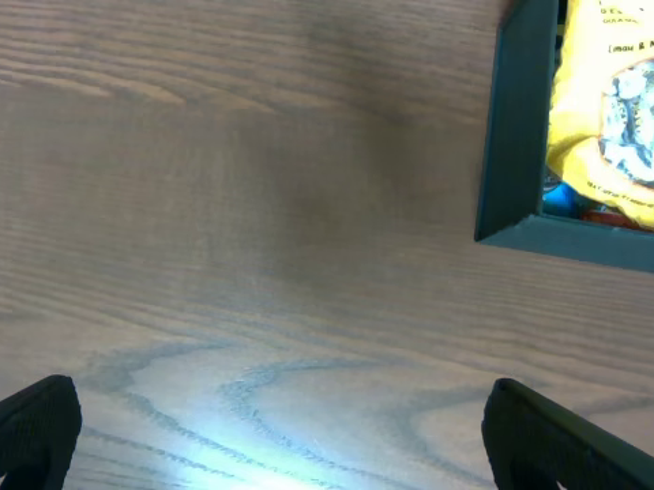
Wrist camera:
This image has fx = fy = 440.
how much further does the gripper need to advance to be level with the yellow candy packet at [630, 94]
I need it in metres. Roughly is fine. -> 0.20
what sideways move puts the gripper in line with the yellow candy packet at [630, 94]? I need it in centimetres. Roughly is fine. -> right 21
